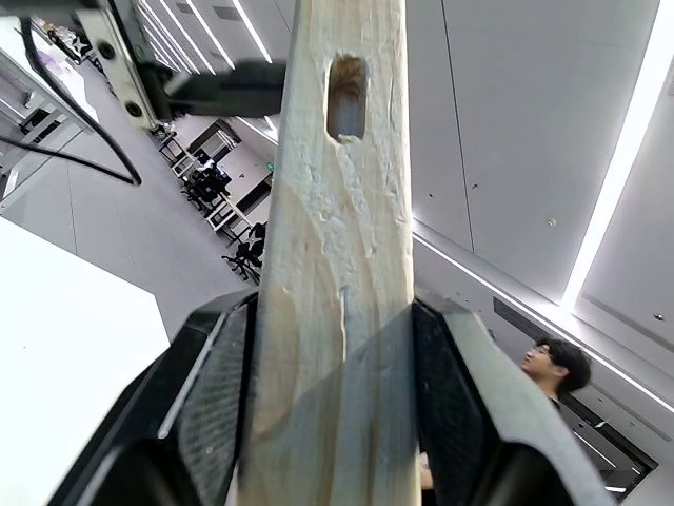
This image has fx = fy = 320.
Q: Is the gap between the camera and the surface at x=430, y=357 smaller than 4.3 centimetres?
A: no
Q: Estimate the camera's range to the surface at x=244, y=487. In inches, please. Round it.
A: 3 inches
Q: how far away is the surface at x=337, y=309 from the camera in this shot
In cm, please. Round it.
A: 8 centimetres
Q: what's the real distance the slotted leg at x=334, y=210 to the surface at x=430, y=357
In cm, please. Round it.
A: 5 centimetres
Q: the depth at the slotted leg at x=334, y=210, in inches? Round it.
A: 3 inches
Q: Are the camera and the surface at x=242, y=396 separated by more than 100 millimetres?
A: no
